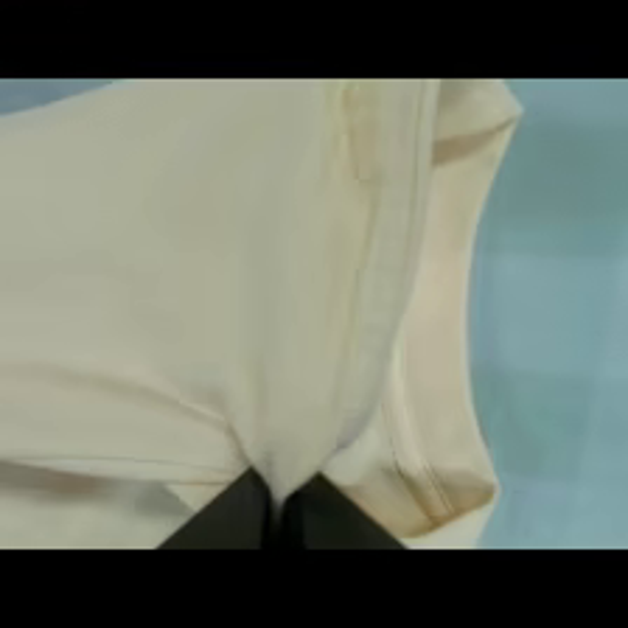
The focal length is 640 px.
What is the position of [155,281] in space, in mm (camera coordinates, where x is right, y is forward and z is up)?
(-41, 223, 23)

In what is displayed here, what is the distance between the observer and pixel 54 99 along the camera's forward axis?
219 millimetres

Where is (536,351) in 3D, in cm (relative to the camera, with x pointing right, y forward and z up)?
(8.9, 21.7, -0.1)

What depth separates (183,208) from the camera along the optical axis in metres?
0.216

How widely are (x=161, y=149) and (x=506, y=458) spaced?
16.2 centimetres

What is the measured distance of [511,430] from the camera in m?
0.229

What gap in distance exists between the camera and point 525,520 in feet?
0.790

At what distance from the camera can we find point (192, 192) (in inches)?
8.41

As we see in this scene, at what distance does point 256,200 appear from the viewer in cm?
20.7

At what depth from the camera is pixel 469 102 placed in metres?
0.188

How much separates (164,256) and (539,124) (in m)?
0.125

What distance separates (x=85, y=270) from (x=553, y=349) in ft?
0.534

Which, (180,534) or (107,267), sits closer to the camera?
(180,534)

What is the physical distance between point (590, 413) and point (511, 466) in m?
0.033

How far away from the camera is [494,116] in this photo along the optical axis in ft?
0.621

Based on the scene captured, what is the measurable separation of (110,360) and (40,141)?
0.079 metres

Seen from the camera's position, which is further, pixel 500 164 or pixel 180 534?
pixel 500 164

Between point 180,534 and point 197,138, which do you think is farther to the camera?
point 197,138

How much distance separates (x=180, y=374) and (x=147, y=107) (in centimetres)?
9.0

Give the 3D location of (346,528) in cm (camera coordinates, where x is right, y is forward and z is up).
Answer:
(1.6, 14.2, -4.0)

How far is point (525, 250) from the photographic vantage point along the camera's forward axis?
202mm
